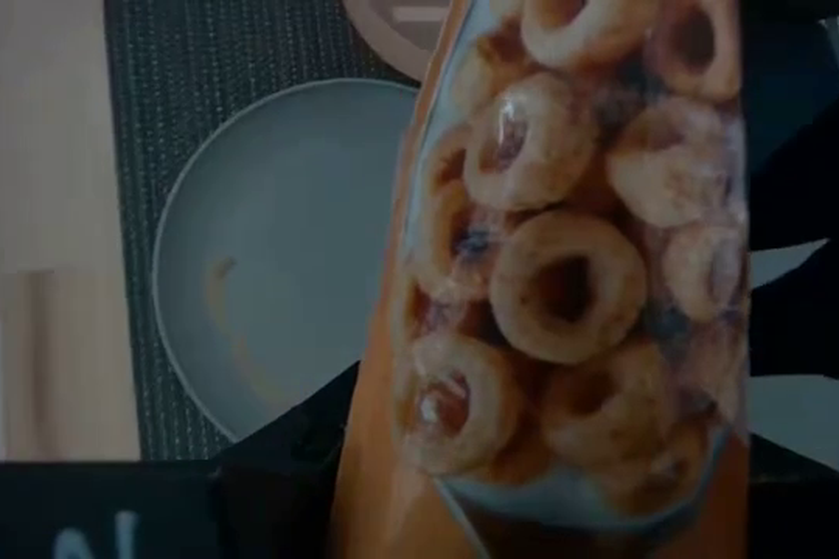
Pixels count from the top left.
Query: Who is nearer to the camera, the bagel at pixel <569, 277> or the plate at pixel <269, 253>?
Result: I'd say the bagel.
Query: Width across the bagel at pixel <569, 277>, please.
Result: I'd estimate 1.6 cm.
Query: What is the direct line distance between the plate at pixel <269, 253> and the bagel at pixel <569, 277>?
Result: It comes to 30.1 cm.
